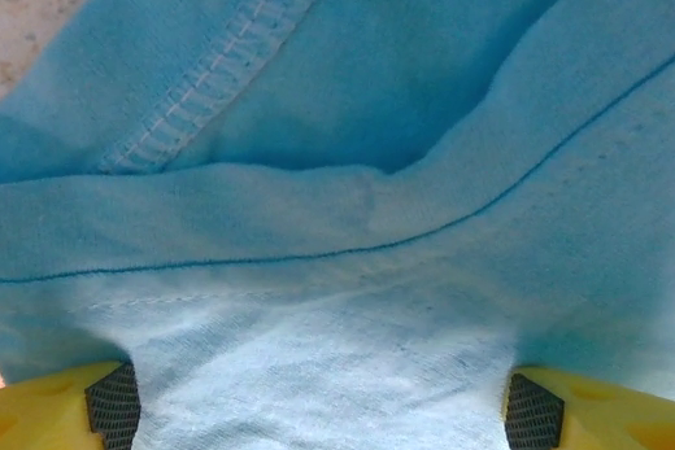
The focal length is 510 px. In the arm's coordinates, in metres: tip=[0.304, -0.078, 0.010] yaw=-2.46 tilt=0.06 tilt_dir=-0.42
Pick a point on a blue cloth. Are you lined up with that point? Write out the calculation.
Blue cloth: at (358, 153)
Where the gripper would land: (318, 389)
Offset right in the image ≈ 0.007 m
Offset up in the image ≈ 0.046 m
Image right, in the arm's axes = (cos(yaw), sin(yaw)) = (cos(-2.46), sin(-2.46)) = (-0.777, -0.630)
Image up, in the arm's axes = (-sin(yaw), cos(yaw)) = (0.630, -0.777)
Move = offset right × image right + offset up × image up = 0.007 × (-0.777, -0.630) + 0.046 × (0.630, -0.777) = (0.024, -0.040) m
New position = tip + move = (0.304, -0.078) + (0.024, -0.040) = (0.328, -0.118) m
Distance to move = √(0.024² + (-0.040)²) = 0.047 m
Lined up (within 0.02 m)? 0.047 ≥ 0.02, so no
